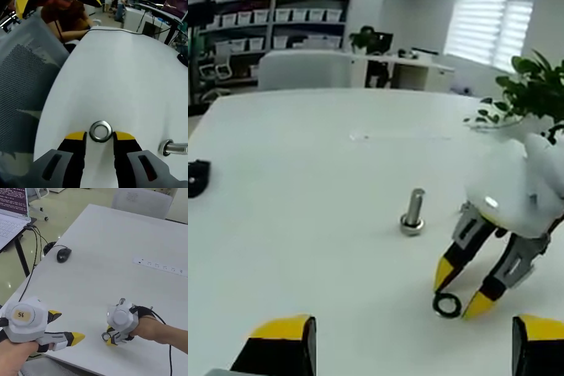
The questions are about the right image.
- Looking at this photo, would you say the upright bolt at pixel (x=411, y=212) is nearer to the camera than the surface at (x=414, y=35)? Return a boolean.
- true
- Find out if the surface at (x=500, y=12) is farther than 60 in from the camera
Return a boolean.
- true
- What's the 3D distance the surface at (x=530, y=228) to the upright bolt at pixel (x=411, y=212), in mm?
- approx. 196 mm
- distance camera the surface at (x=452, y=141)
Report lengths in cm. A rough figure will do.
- approx. 72 cm
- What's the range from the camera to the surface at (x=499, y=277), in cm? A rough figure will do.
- approx. 22 cm
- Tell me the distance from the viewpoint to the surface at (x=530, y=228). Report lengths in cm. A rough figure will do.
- approx. 17 cm
